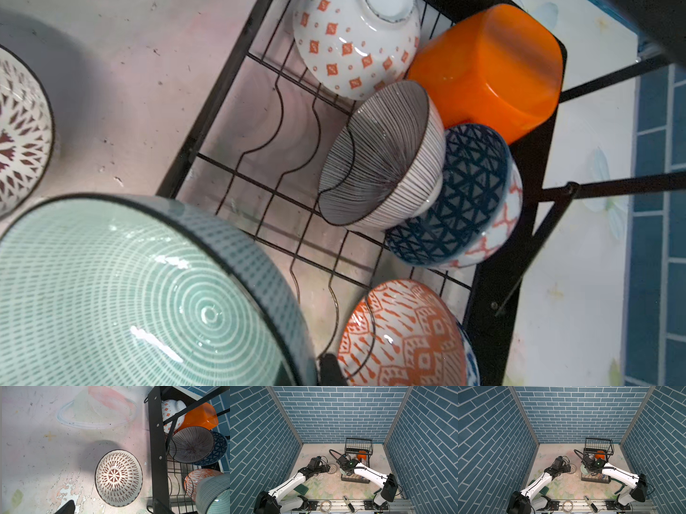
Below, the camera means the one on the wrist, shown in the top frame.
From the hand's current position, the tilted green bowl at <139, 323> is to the left.
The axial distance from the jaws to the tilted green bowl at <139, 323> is 32 mm.
